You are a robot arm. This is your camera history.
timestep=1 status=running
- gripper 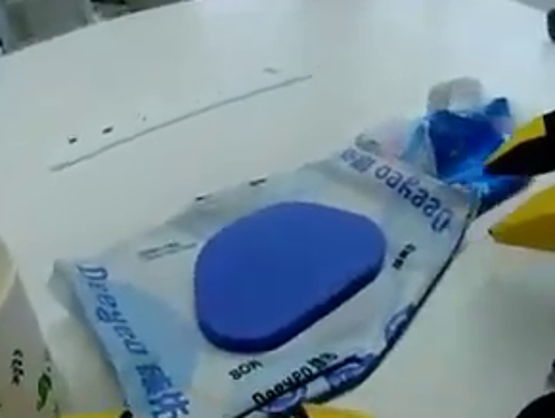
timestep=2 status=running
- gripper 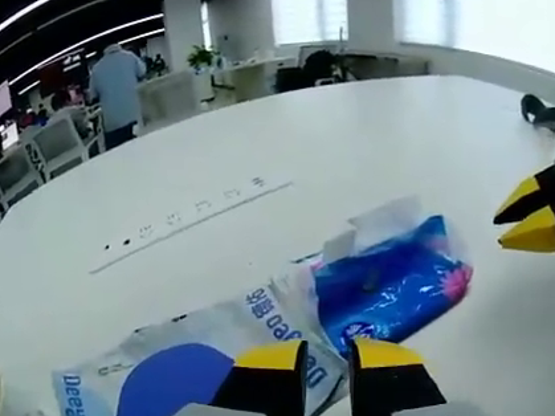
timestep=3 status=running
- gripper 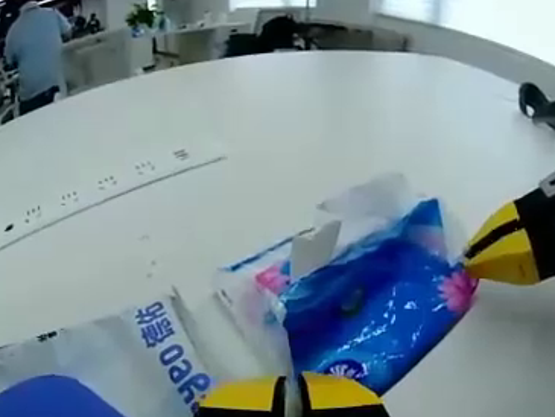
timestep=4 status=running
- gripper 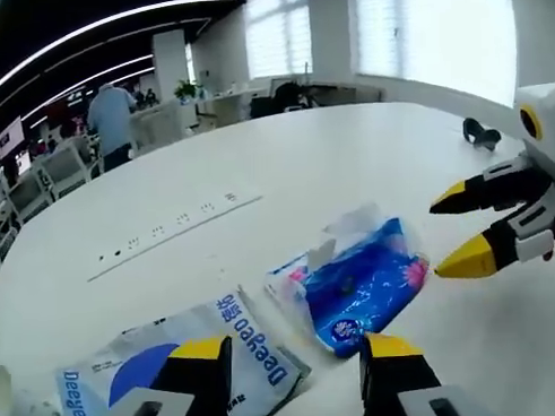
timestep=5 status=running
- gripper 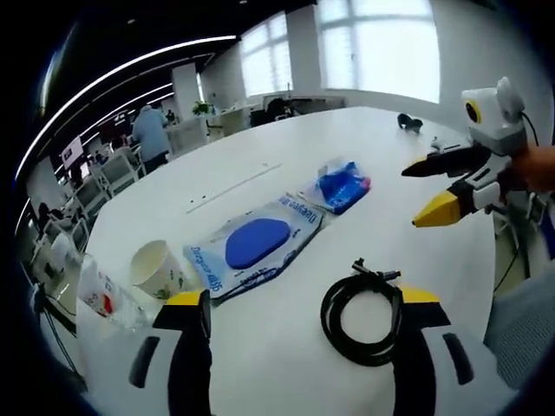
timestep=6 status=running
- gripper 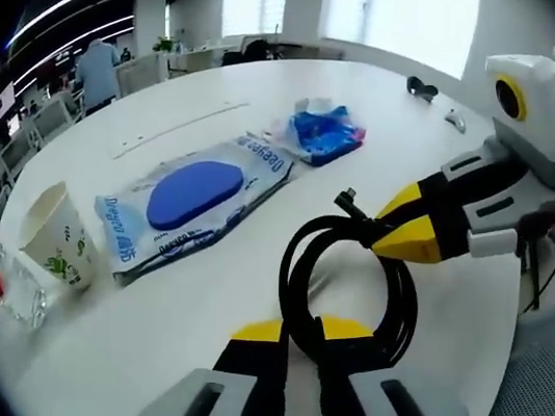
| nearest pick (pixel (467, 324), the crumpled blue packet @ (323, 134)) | Pixel (467, 324) |
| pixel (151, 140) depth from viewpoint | 33.0 centimeters |
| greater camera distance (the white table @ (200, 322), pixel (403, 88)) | Pixel (403, 88) |
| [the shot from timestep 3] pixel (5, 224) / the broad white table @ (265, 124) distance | 32.9 centimeters |
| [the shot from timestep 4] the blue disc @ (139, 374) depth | 13.4 centimeters |
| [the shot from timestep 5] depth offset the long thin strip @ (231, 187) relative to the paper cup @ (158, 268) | 28.4 centimeters |
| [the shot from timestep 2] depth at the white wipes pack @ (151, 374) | 16.2 centimeters |
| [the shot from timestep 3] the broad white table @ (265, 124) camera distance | 40.4 centimeters |
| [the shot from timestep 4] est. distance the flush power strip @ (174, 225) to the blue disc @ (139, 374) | 22.8 centimeters |
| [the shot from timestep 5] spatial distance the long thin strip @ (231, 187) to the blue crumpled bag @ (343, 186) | 26.6 centimeters |
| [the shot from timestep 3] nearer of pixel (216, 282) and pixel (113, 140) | Pixel (216, 282) |
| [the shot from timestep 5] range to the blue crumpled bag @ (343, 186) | 36.2 centimeters |
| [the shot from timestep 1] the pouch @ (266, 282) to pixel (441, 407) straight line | 10.2 centimeters |
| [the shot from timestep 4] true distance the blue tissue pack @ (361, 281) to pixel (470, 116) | 212.6 centimeters |
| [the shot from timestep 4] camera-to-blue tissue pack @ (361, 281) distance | 19.2 centimeters |
